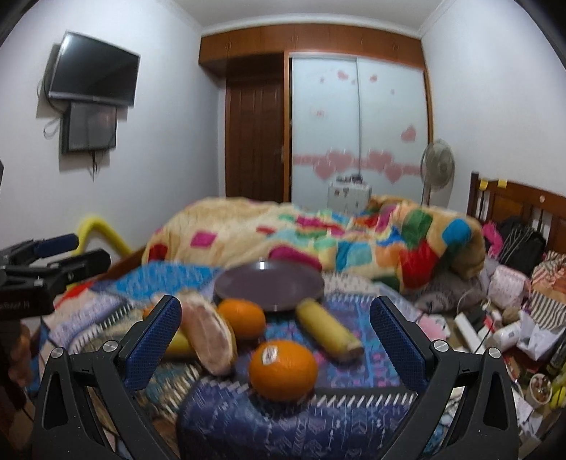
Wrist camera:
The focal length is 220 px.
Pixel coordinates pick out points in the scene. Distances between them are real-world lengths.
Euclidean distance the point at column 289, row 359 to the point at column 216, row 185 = 2970 millimeters
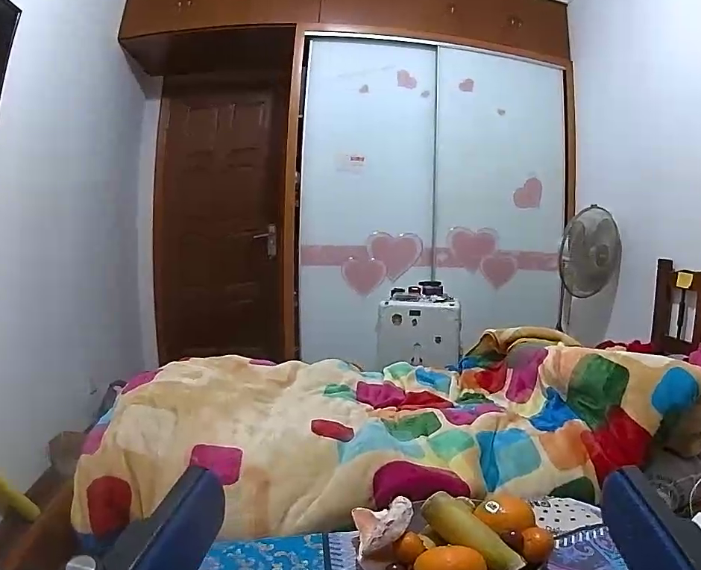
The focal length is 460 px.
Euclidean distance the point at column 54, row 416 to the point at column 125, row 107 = 1757 millimeters
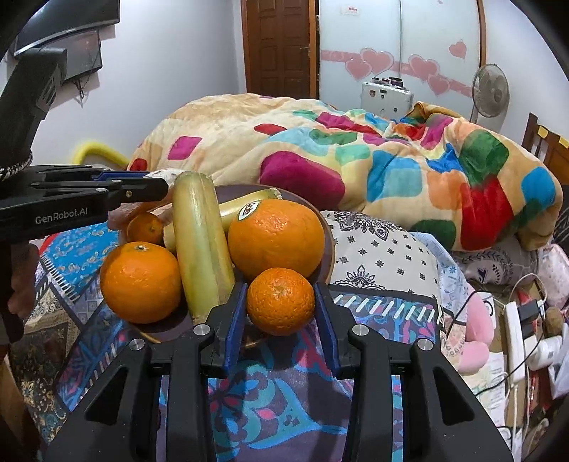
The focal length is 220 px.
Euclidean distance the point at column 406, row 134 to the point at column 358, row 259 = 805 millimeters
